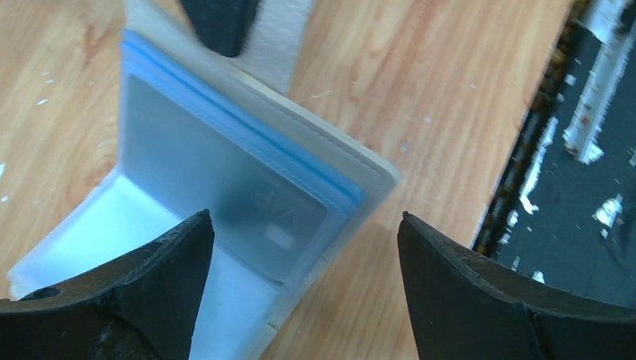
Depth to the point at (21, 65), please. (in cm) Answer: Around 18.5 cm.
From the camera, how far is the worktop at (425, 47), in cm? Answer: Around 18.2 cm.
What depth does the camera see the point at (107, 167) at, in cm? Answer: Around 17.7 cm.
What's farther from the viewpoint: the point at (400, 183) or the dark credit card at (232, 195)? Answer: The point at (400, 183).
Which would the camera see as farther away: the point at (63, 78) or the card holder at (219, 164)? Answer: The point at (63, 78).
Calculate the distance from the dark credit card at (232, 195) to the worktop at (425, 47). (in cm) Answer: Around 11.4 cm.
